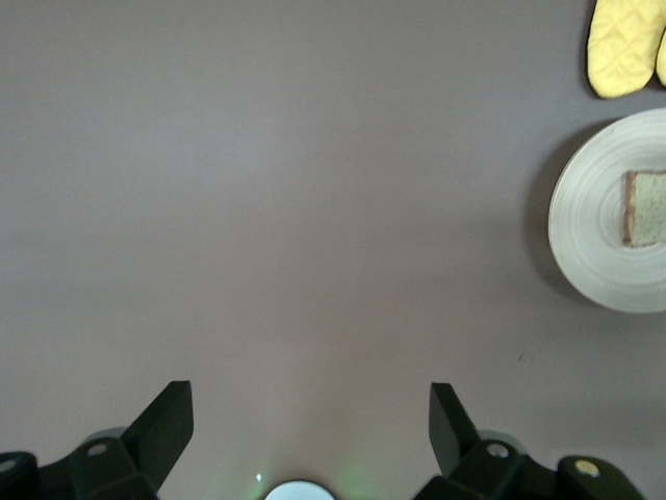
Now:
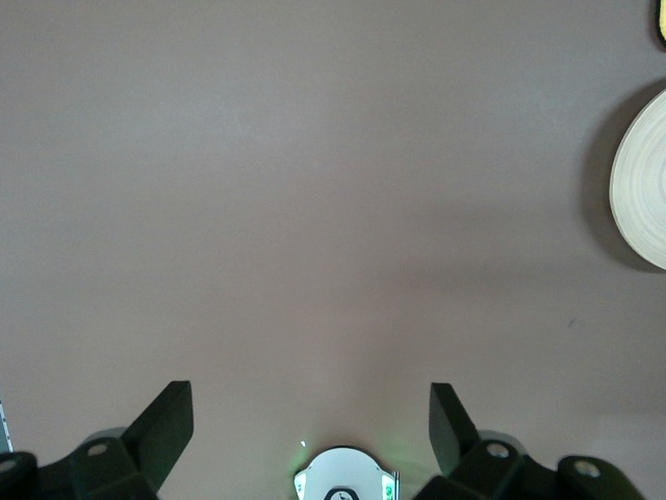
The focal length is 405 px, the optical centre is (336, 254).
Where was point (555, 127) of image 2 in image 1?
[496, 168]
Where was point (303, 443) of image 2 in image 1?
[259, 476]
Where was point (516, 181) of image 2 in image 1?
[461, 219]
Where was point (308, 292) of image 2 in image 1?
[261, 326]
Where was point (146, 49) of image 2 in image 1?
[102, 92]
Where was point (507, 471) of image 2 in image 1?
on the gripper
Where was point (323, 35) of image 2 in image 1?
[271, 81]
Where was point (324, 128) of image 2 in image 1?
[274, 168]
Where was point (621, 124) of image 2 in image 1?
[559, 165]
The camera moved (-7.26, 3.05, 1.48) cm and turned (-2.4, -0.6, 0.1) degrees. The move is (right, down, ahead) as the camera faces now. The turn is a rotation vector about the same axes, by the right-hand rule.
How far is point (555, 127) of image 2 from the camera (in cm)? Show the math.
Match in image 1: (496, 168)
Lens distortion: small
Without the rotation = (496, 168) rotated by (2.4, 0.6, -0.1) degrees = (502, 149)
Shift in x = 502 - 555 = -53 px
Pixels from centre = 502 - 336 = 166 px
Depth = (focal length · move right - pixels from centre · move ahead) / shift = (405 · (-7.26) - 166 · 1.48) / (-53) = (-2940.3 - 245.68) / (-53) = -3185.98 / (-53) = 60.1 cm
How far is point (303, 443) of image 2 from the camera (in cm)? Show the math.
Match in image 1: (259, 476)
Lens distortion: small
Without the rotation = (259, 476) rotated by (2.4, 0.6, -0.1) degrees = (265, 454)
Shift in x = 265 - 303 = -38 px
Pixels from centre = 265 - 336 = -71 px
Depth = (focal length · move right - pixels from centre · move ahead) / shift = (405 · (-7.26) - (-71) · 1.48) / (-38) = (-2940.3 - (-105.08)) / (-38) = -2835.22 / (-38) = 74.6 cm
